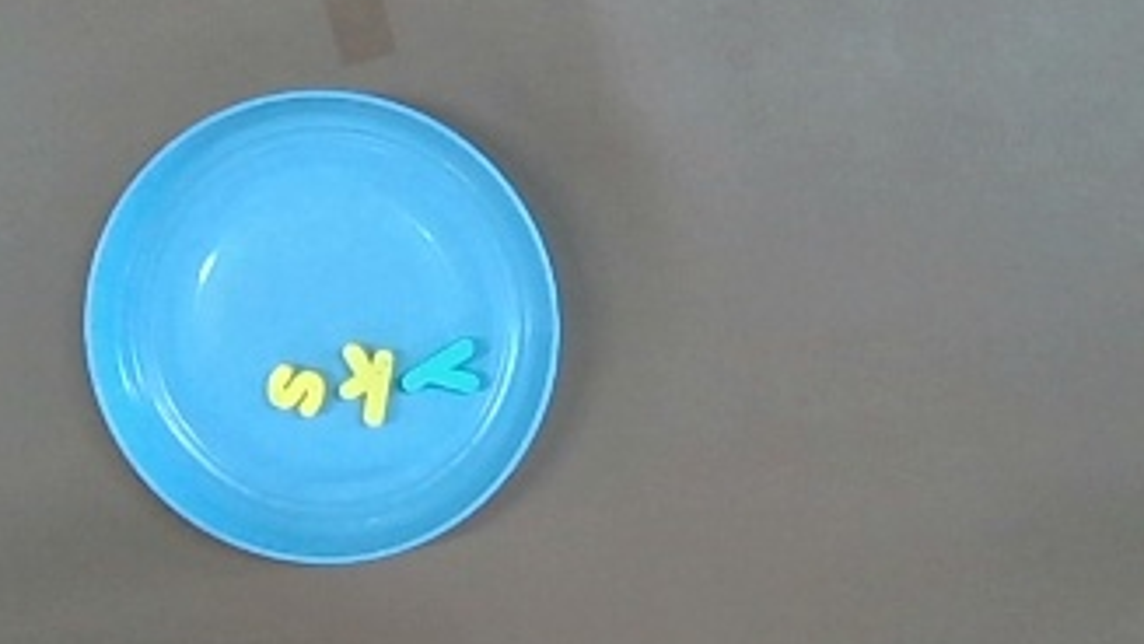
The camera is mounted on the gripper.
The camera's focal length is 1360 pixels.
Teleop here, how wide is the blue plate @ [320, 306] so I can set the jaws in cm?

19.7 cm

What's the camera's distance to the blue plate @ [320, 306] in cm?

58.6 cm

